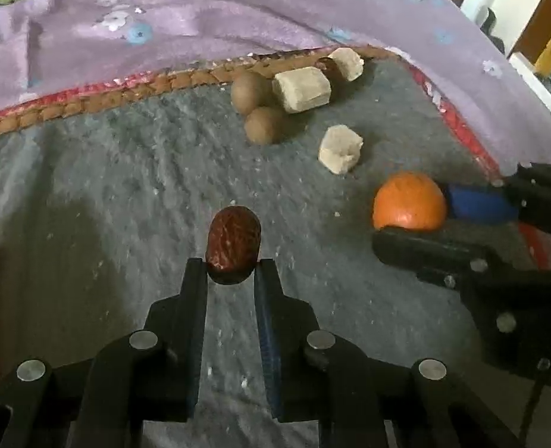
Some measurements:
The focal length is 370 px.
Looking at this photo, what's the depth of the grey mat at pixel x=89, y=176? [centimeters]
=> 18.1cm
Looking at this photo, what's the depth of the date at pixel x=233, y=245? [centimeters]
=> 12.0cm
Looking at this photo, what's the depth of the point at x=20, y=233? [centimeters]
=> 15.8cm
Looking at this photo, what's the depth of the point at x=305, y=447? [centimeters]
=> 14.3cm
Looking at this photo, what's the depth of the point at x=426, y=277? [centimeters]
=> 13.9cm
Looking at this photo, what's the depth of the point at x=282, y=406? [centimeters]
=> 7.2cm
